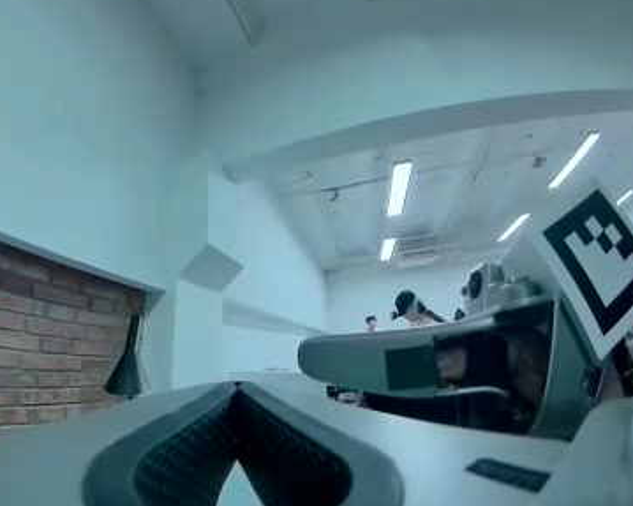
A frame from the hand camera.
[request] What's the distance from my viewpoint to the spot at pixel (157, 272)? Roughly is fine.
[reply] Its depth is about 0.98 m.
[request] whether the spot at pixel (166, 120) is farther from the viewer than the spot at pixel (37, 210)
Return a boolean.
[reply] true
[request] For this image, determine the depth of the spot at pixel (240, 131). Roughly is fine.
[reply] The spot at pixel (240, 131) sits about 1.37 m away.
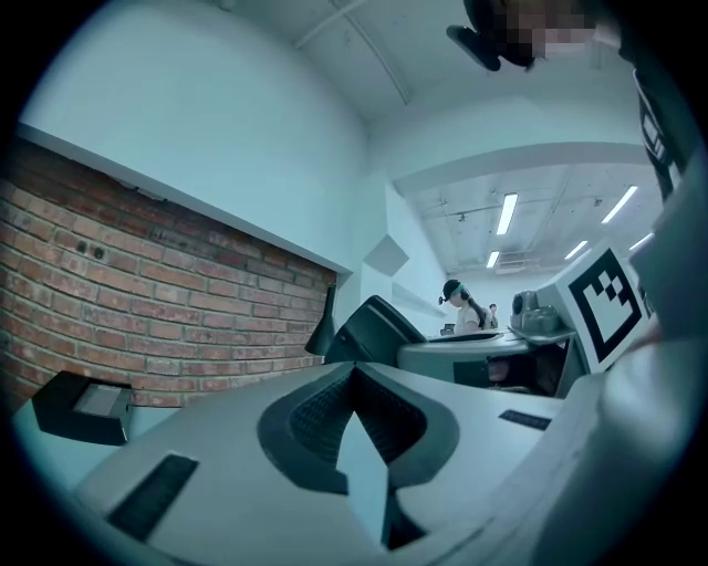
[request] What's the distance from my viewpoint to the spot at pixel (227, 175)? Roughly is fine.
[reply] Its depth is about 0.41 m.
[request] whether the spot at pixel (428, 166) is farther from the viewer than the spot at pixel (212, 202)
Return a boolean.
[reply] true
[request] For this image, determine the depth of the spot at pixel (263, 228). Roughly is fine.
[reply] The spot at pixel (263, 228) sits about 0.53 m away.
